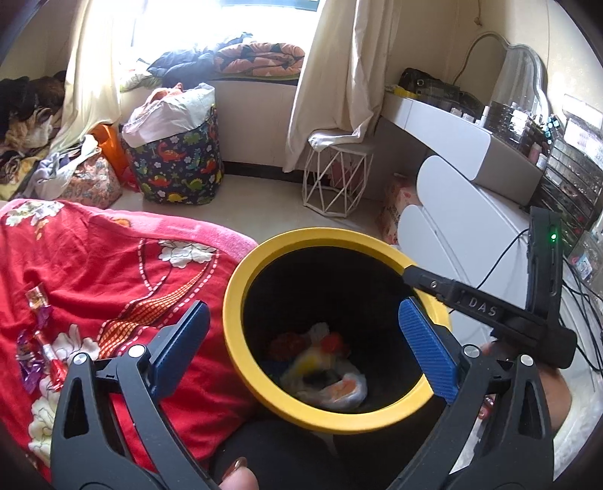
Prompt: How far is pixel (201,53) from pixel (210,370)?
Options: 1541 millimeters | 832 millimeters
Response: 1541 millimeters

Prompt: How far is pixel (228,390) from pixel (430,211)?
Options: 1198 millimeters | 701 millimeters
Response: 701 millimeters

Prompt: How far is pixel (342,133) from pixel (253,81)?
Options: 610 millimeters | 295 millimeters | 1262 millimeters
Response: 610 millimeters

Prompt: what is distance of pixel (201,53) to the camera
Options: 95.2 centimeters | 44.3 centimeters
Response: 95.2 centimeters

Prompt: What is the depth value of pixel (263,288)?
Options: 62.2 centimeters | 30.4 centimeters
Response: 30.4 centimeters

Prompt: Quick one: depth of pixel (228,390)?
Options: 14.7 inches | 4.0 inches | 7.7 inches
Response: 7.7 inches

